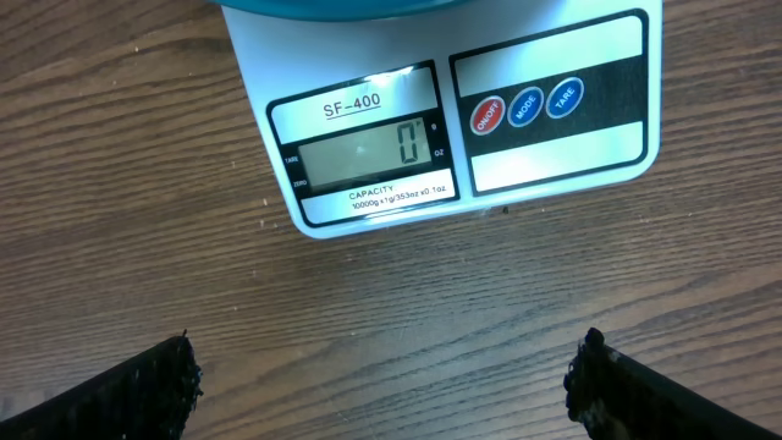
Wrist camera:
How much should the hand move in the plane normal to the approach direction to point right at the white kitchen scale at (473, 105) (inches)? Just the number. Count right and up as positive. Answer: (1.2, 1.8)
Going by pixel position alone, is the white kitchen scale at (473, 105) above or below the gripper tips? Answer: above
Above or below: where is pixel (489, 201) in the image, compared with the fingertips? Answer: above
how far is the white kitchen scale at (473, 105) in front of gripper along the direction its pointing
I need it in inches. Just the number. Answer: 3.3
